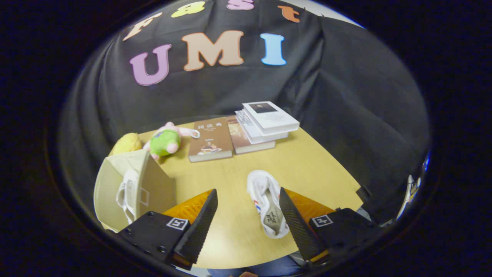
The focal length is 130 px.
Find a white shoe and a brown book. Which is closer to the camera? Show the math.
White shoe: at (263, 187), depth ≈ 28.8 cm
Brown book: at (210, 147), depth ≈ 46.5 cm
Comparison: 28.8 < 46.5
Closer to the camera: white shoe
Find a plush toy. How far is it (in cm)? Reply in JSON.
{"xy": [163, 144], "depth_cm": 39.3}
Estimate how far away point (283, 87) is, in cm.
82.3
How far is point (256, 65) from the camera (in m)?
0.671
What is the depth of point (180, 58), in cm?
48.8
